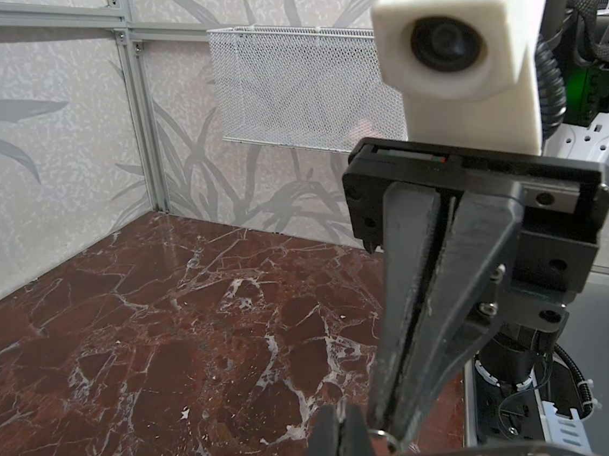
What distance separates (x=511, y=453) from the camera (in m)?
0.080

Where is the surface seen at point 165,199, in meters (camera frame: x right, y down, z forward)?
(-0.342, -0.070, 0.958)

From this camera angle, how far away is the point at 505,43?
0.262ft

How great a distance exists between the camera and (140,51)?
2.672ft

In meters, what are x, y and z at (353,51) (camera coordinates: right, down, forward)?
(0.090, -0.291, 0.627)

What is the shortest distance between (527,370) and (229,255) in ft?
1.727

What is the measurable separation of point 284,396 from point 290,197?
46.6 cm

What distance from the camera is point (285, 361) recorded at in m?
0.498

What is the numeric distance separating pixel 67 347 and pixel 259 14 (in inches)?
23.77

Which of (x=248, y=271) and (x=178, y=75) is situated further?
(x=178, y=75)

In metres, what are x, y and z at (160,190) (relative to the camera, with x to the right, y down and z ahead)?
(-0.348, -0.090, 0.942)

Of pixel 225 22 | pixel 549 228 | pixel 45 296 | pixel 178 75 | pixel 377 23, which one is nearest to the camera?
pixel 377 23

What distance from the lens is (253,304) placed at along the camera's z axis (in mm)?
599

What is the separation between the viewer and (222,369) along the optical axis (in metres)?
0.493

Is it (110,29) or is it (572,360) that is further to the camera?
(110,29)

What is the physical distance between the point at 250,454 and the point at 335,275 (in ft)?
1.055

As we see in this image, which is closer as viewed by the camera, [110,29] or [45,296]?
[45,296]

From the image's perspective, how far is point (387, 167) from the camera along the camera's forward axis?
0.491 feet

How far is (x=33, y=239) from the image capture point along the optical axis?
708 millimetres

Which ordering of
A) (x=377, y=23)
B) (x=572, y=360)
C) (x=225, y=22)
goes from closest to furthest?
1. (x=377, y=23)
2. (x=572, y=360)
3. (x=225, y=22)

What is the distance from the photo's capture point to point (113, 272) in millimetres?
689

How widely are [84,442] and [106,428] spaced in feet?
0.070

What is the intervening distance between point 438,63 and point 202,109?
80.3 cm
